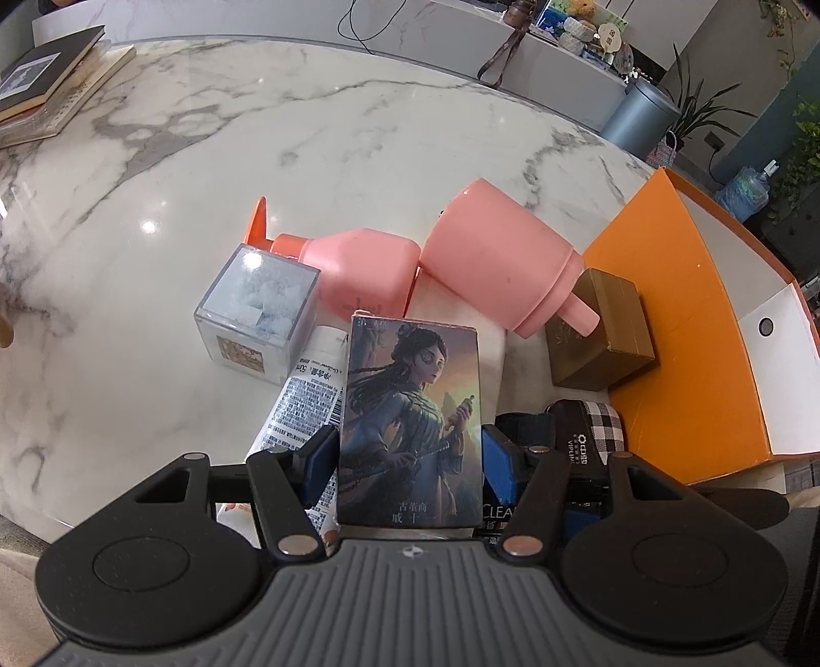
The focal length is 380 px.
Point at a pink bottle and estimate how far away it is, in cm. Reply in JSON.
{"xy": [368, 267], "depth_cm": 18.7}
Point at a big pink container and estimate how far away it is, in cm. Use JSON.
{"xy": [488, 249], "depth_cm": 17.6}
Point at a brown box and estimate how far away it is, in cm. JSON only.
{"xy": [593, 362], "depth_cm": 20.8}
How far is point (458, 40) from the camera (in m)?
1.209
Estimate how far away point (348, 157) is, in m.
0.288
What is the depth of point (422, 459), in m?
0.135
